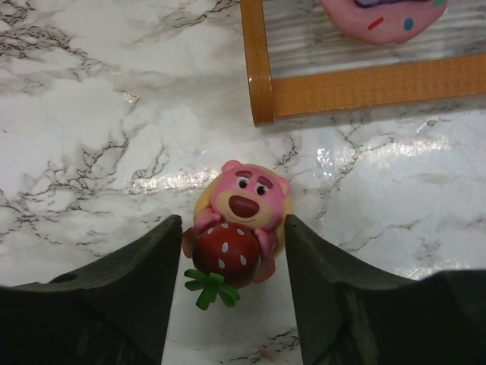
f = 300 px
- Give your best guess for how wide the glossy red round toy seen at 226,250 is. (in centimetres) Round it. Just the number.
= 3
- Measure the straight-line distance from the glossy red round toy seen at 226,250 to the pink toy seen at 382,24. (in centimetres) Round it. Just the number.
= 13
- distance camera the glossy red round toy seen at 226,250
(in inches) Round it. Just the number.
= 5
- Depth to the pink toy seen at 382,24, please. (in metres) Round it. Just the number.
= 0.14
